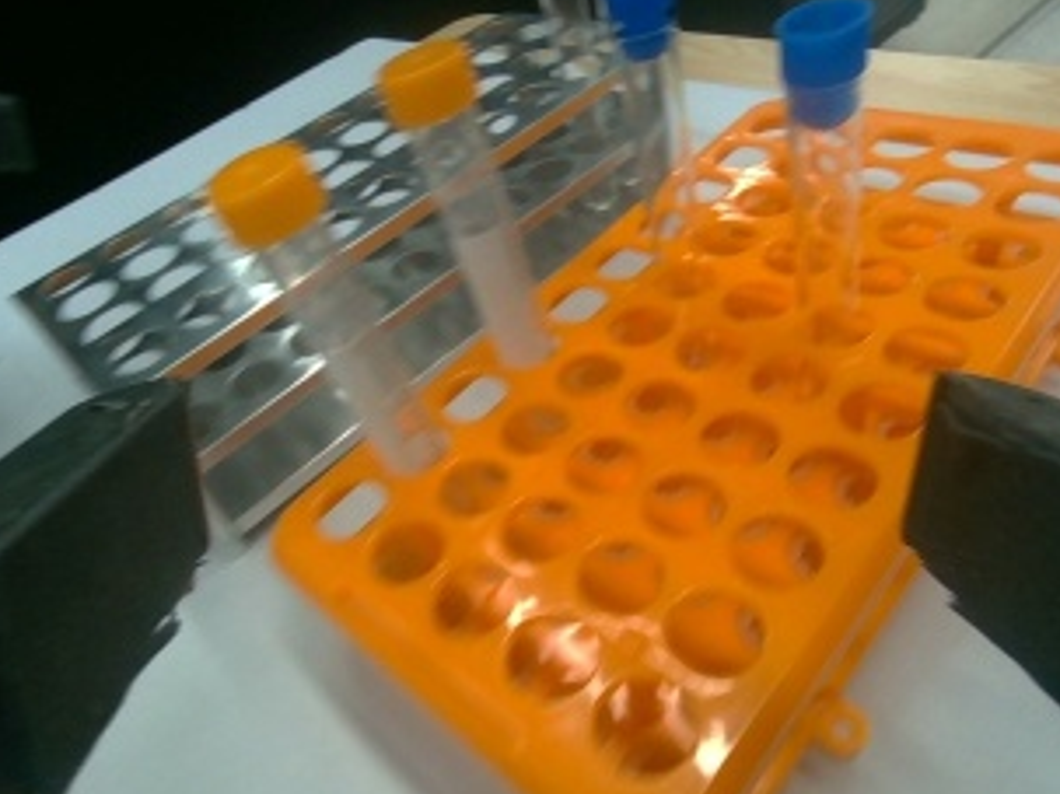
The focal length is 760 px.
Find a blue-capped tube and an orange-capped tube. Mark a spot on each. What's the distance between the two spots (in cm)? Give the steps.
Blue-capped tube: at (823, 33), depth ≈ 14.1 cm
Orange-capped tube: at (267, 190), depth ≈ 13.9 cm
Gap across the image ≈ 10.7 cm
Depth gap = 14.1 - 13.9 = 0.2 cm
Total distance = √(gap across the image² + depth gap²) = √(10.7² + 0.2²) = 10.7 cm
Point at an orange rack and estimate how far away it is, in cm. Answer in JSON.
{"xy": [620, 582], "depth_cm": 16.0}
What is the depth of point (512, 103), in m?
0.28
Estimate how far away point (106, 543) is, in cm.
7.1
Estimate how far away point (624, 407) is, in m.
0.19
